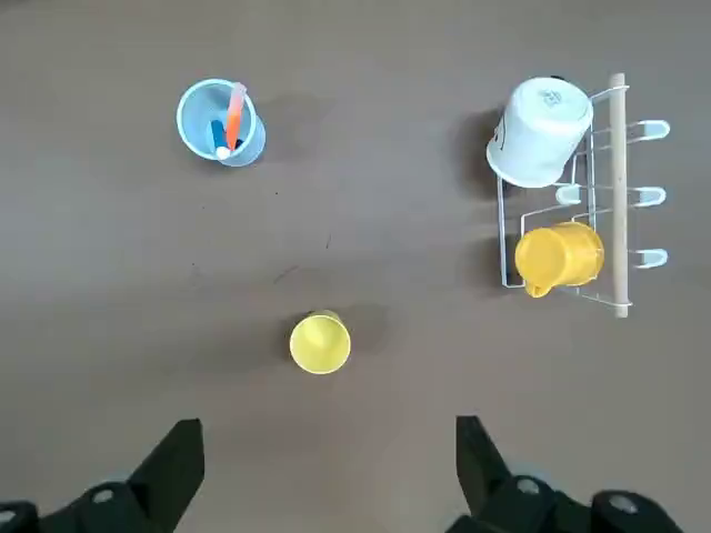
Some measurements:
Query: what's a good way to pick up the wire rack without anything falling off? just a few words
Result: take the mugs off first
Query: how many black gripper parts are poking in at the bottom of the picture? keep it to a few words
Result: two of them
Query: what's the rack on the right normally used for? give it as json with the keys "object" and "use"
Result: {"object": "wire rack", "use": "holding or drying mugs and cups"}
Query: Determine whether the yellow cup @ (320, 342) is narrower than 53 millimeters. True or false?
Result: False
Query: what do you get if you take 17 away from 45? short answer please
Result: 28
